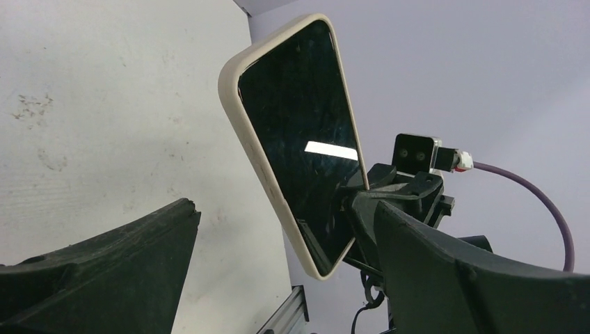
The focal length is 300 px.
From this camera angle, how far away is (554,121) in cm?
61.9

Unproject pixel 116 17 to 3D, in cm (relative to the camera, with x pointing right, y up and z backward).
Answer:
(-21.4, 18.5, -36.0)

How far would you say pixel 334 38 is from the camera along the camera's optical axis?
15.6 centimetres

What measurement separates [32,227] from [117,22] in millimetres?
256

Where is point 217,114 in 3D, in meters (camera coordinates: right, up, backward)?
(-0.138, 0.102, -0.546)

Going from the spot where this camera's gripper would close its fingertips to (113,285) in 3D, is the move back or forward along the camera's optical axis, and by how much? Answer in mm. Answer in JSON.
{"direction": "back", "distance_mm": 68}

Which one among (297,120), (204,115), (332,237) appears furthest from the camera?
(204,115)

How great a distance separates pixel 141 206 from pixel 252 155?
26.9 centimetres

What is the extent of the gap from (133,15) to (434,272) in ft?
1.492

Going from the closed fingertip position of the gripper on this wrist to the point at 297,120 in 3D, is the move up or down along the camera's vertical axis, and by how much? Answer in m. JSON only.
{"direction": "up", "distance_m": 0.042}

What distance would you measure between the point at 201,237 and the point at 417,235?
39.5cm

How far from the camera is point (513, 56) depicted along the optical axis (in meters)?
0.640

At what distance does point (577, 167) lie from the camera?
608 millimetres

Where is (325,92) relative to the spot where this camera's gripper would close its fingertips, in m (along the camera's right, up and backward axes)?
(0.022, 0.058, -0.010)

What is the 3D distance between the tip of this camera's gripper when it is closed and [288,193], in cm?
0.7

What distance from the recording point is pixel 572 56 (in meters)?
0.610

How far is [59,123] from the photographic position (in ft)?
0.901

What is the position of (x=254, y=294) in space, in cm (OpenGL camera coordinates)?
(-7.2, -22.9, -55.4)

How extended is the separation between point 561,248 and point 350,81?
22.73 inches

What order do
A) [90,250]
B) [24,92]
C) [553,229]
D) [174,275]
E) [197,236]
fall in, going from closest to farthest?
[90,250], [174,275], [24,92], [197,236], [553,229]

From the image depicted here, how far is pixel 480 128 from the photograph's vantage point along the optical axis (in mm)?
658

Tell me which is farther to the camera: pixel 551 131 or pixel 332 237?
pixel 551 131

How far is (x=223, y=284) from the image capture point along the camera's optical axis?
47.0 centimetres

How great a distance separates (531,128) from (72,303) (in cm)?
80.0

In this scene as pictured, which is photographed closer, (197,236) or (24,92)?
(24,92)

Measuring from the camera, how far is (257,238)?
0.606 metres

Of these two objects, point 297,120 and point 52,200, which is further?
point 52,200
